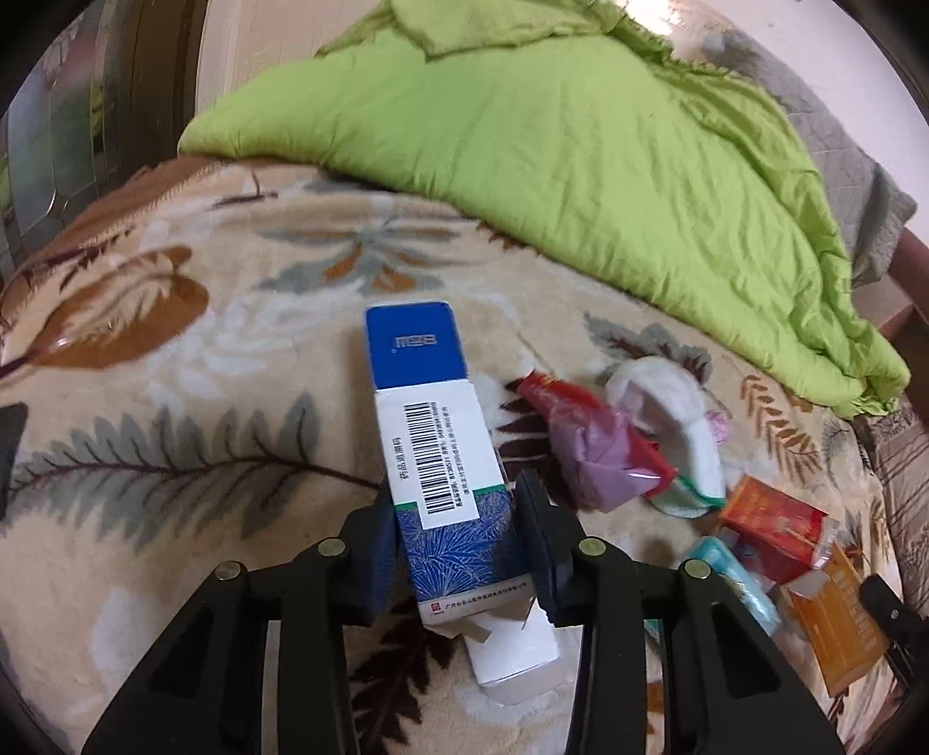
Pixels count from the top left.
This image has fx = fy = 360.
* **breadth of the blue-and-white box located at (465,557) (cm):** 3.3
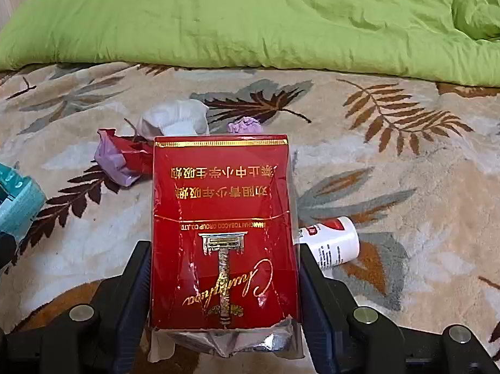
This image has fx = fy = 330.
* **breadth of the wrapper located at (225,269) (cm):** 4.9
